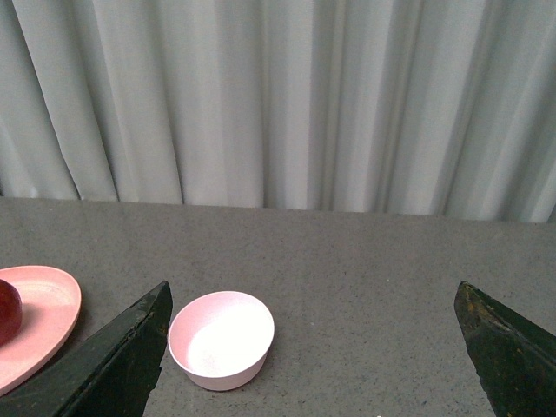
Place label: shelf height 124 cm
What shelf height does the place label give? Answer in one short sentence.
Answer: The label gives a shelf height of 124 cm.
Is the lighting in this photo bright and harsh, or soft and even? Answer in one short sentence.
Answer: The lighting is soft and fairly even.
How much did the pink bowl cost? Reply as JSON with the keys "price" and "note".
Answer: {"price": null, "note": "The price can't be told from the photo."}
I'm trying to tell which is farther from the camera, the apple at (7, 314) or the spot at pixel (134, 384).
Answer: apple at (7, 314)
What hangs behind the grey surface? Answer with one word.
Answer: Curtain
